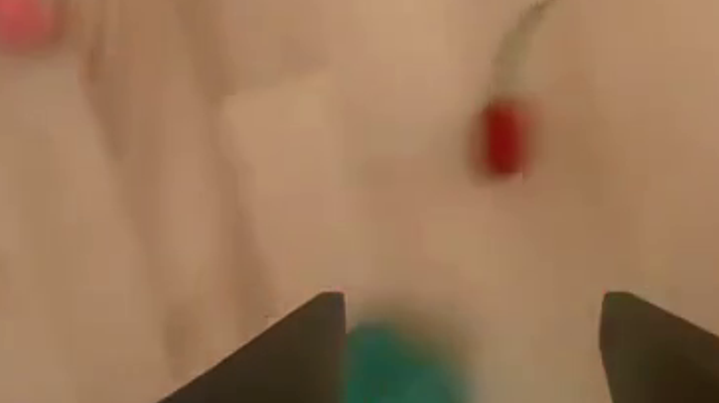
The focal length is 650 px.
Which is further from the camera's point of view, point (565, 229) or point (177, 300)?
point (177, 300)

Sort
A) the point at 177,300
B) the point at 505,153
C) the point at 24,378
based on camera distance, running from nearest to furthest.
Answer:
1. the point at 505,153
2. the point at 177,300
3. the point at 24,378

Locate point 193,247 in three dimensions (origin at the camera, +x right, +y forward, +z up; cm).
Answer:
(-6.2, 25.3, -1.7)

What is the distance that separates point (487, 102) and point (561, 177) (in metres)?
0.036

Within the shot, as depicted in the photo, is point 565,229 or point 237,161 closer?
point 565,229

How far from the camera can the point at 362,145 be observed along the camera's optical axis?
0.230 meters

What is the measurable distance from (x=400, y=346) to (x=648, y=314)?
0.490 feet

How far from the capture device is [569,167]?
0.213m

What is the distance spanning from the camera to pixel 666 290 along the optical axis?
0.212m

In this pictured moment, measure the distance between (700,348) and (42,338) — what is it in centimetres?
26.6

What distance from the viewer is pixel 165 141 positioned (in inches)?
9.74

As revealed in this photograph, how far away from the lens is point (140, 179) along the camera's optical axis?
0.830 ft

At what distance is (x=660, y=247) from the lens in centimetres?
21.0

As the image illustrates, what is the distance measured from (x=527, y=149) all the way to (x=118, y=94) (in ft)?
0.498

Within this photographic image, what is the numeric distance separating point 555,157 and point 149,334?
172mm

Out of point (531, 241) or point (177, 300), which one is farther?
point (177, 300)

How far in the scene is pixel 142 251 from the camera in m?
0.259

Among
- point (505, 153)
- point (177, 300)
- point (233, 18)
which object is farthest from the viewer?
point (177, 300)

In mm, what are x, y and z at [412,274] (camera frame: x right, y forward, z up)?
(20, 234, -27)

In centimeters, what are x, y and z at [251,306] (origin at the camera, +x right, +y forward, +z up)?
(-4.1, 25.2, -4.0)

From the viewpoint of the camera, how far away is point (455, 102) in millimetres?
219

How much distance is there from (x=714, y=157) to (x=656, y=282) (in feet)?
0.152

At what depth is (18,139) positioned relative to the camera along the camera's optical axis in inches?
10.33
